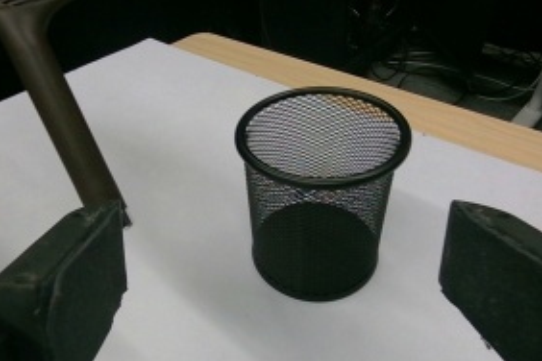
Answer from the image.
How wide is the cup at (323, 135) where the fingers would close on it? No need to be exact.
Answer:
The breadth of the cup at (323, 135) is about 0.07 m.
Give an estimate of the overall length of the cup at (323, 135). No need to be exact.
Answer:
Measured along its longest side, the cup at (323, 135) is about 0.13 m.
